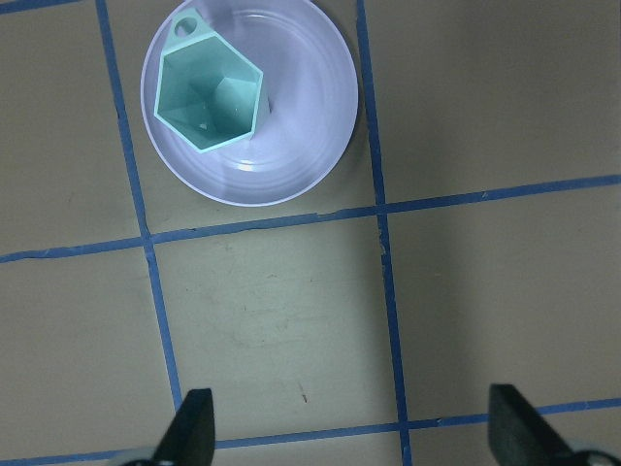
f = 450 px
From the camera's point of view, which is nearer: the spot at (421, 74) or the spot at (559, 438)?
The spot at (559, 438).
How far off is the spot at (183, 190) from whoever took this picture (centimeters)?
Approx. 45.4 centimetres.
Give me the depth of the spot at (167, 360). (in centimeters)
Approx. 48.6 centimetres.
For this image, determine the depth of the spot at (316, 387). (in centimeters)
Approx. 48.7 centimetres.
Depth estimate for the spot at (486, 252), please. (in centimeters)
Approx. 45.5 centimetres.
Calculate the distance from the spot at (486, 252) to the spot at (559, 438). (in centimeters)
Approx. 36.2 centimetres.
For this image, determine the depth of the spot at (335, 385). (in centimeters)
Approx. 48.6 centimetres.
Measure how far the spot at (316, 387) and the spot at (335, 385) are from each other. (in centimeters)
Approx. 2.0 centimetres.
